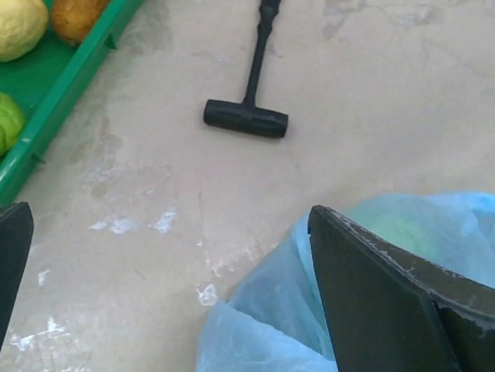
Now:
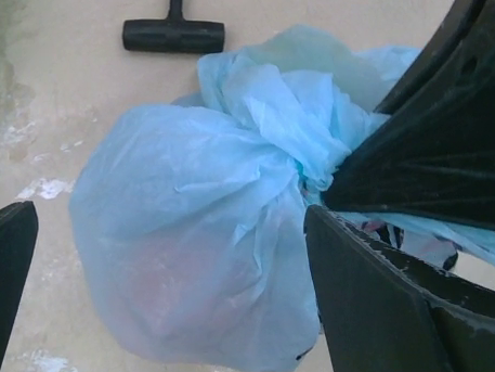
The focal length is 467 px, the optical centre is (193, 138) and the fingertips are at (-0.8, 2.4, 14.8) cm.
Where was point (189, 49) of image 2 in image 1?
[256, 130]
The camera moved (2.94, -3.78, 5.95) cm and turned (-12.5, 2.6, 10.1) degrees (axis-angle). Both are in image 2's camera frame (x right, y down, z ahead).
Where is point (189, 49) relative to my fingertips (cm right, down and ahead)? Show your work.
Same point in image 1: (256, 130)
Lens distortion: small
With the camera's turn undone = (256, 130) rotated by (12.5, -2.6, -10.1) degrees = (225, 17)
Parallax in x = 225 - 189 = 36 px
Pixels from centre = 225 - 193 = 32 px
Depth = (focal length × move right - pixels from centre × move ahead) / parallax = (467 × 2.94 - 32 × 5.95) / 36 = (1372.98 - 190.4) / 36 = 1182.58 / 36 = 32.8 cm
Right of the camera = (x - centre x) × depth / focal length = (189 - 193) × 32.8 / 467 = -0.3 cm
Down from the camera = (y - centre y) × depth / focal length = (49 - 138) × 32.8 / 467 = -6.3 cm
Offset = (right, down, depth) - fingertips = (-0.3, -6.3, 32.8) - (-0.8, 2.4, 14.8) = (0.5, -8.7, 18.0) cm
Between the fingers? no
